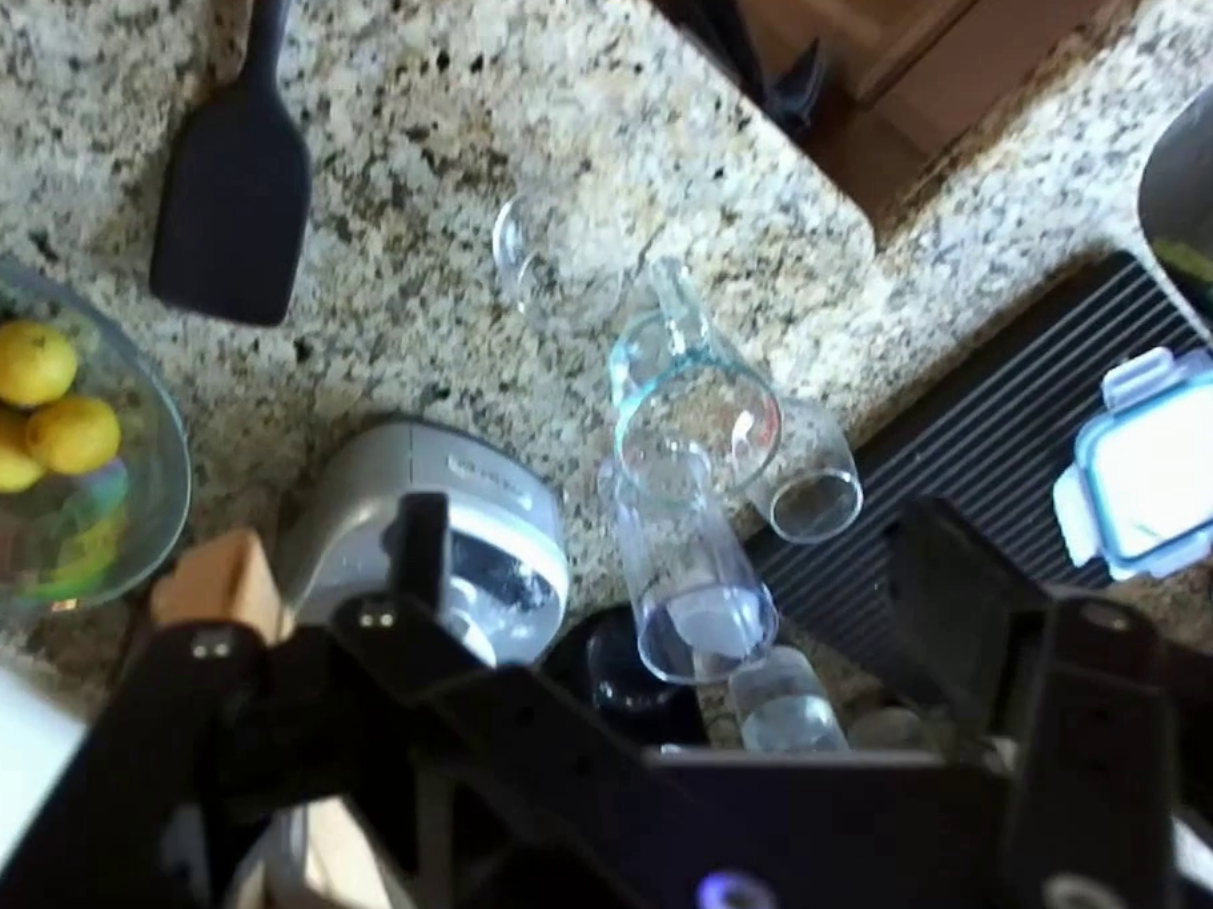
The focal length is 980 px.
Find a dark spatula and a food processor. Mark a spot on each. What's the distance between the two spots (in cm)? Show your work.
Dark spatula: at (233, 204), depth ~ 64.4 cm
Food processor: at (405, 457), depth ~ 71.3 cm
Gap across the image ~ 19.8 cm
Depth gap = 71.3 - 64.4 = 6.9 cm
Straight-line distance = sqrt(gap across the image**2 + depth gap**2) = sqrt(19.8**2 + 6.9**2) = 21.0 cm
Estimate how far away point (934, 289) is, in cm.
73.8
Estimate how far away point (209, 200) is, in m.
0.641
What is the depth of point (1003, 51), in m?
0.724
